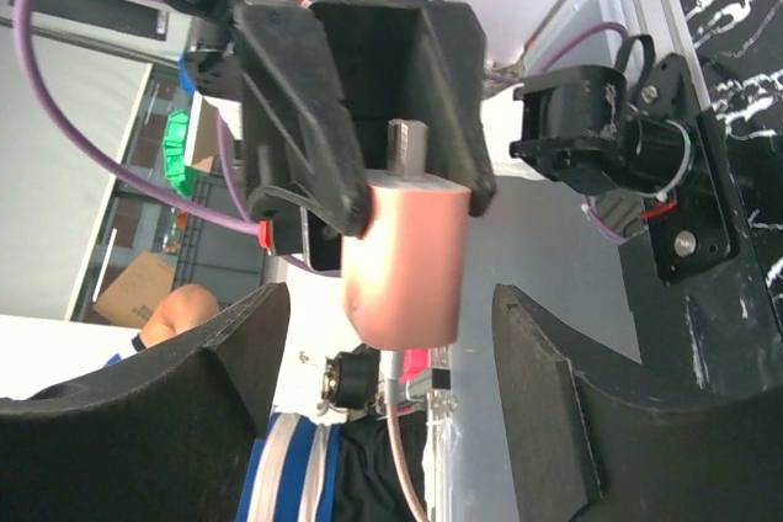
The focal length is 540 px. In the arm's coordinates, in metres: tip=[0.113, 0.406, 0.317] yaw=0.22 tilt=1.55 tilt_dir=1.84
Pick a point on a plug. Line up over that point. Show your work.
Plug: pixel (409, 256)
Going straight down, the gripper lands at: (386, 295)
Gap right in the image ≈ 0.024 m
Gap up in the image ≈ -0.003 m
Image right, in the arm's axes = (cos(yaw), sin(yaw)) = (cos(0.22), sin(0.22)) = (0.976, 0.218)
Image up, in the arm's axes = (-sin(yaw), cos(yaw)) = (-0.218, 0.976)
Move = gap right × image right + gap up × image up = 0.024 × (0.976, 0.218) + (-0.003) × (-0.218, 0.976) = (0.024, 0.002) m
New position = tip + move = (0.113, 0.406) + (0.024, 0.002) = (0.137, 0.408) m
Length of the move = √(0.024² + 0.002²) = 0.024 m
Lined up before the move (within 0.02 m)? 0.024 ≥ 0.02, so no
